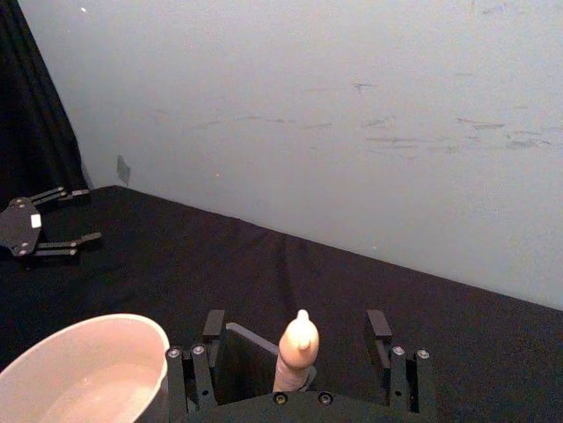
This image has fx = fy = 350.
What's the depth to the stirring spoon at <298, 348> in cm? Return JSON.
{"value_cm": 13.8}
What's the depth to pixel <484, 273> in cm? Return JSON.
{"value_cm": 38.2}
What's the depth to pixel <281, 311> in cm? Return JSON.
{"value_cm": 39.0}
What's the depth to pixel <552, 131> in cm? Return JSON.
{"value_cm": 29.2}
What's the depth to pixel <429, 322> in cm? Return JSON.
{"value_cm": 34.7}
